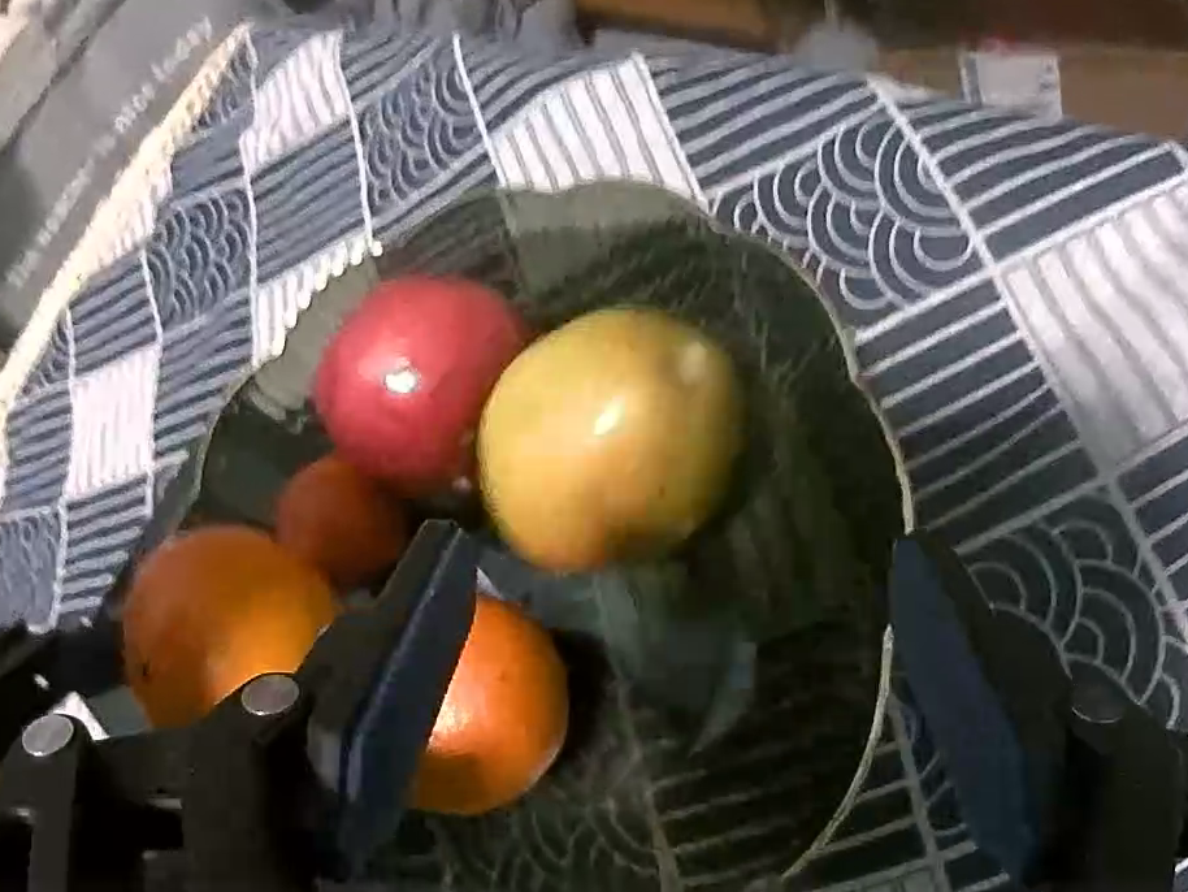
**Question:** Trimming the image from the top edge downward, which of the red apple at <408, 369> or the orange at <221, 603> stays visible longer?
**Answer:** The orange.

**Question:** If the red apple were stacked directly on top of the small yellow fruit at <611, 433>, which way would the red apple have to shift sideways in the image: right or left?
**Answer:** Right.

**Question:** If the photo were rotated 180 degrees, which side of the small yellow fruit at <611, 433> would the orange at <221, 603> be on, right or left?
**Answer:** Right.

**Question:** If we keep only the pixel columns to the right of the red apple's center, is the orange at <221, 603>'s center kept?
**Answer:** No.

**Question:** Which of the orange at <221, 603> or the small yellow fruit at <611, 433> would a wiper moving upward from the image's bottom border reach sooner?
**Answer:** The orange.

